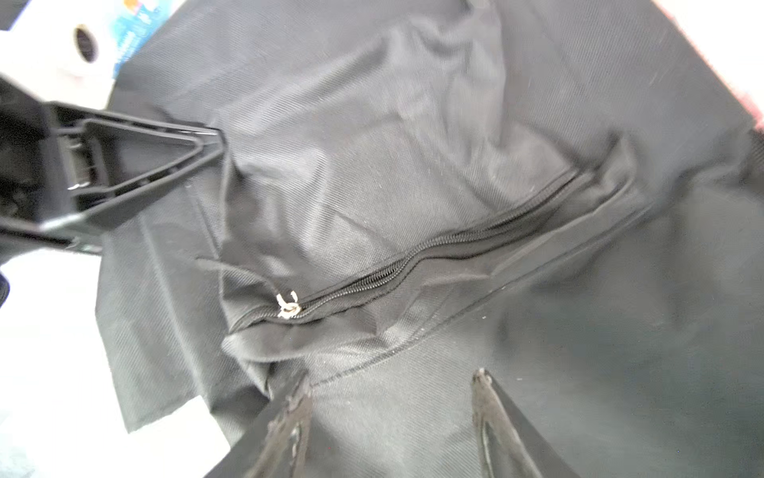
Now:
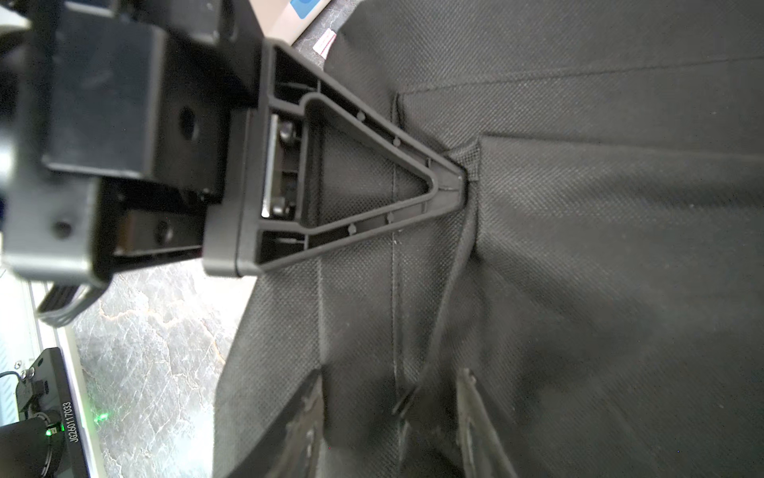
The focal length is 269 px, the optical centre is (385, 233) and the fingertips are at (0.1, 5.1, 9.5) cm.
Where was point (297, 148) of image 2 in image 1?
[91, 152]
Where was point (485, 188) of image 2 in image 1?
[228, 133]
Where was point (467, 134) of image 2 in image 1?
[210, 111]
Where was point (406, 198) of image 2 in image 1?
[180, 157]
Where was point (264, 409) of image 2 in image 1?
[127, 312]
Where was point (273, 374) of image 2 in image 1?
[128, 289]
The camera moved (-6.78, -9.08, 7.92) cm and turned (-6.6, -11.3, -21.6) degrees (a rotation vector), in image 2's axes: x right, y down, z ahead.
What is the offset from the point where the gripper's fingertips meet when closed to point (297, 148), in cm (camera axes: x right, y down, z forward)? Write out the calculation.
Same point in image 1: (91, 152)
Lens distortion: small
Corrected for the turn = (91, 152) rotated by (6.6, 11.3, 21.6) degrees = (222, 49)
Disparity in y = 49 - 148 = -99 px
Pixels from centre = 49 - 233 = -184 px
Depth = (focal length × move down - pixels from centre × move ahead) / disparity = (269 × (-9.08) - (-184) × 7.92) / (-99) = (-2442.52 - (-1457.28)) / (-99) = -985.24 / (-99) = 10.0 cm
Right of the camera ≈ -3.2 cm
Down from the camera ≈ -2.9 cm
From the fingertips = (right, down, depth) - fingertips = (-3.2, -2.9, 10.0) - (0.1, 5.1, 9.5) = (-3.3, -8.0, 0.5) cm
Between the fingers? no
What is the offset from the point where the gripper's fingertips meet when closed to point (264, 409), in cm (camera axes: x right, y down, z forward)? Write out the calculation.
Same point in image 1: (127, 312)
Lens distortion: small
Corrected for the turn = (127, 312) rotated by (6.6, 11.3, 21.6) degrees = (211, 196)
Disparity in y = 196 - 409 = -213 px
Pixels from centre = 196 - 233 = -37 px
Depth = (focal length × move down - pixels from centre × move ahead) / disparity = (269 × (-9.08) - (-37) × 7.92) / (-213) = (-2442.52 - (-293.04)) / (-213) = -2149.48 / (-213) = 10.1 cm
Right of the camera ≈ -4.6 cm
Down from the camera ≈ 6.2 cm
From the fingertips = (right, down, depth) - fingertips = (-4.6, 6.2, 10.1) - (0.1, 5.1, 9.5) = (-4.7, 1.1, 0.6) cm
Between the fingers? maybe
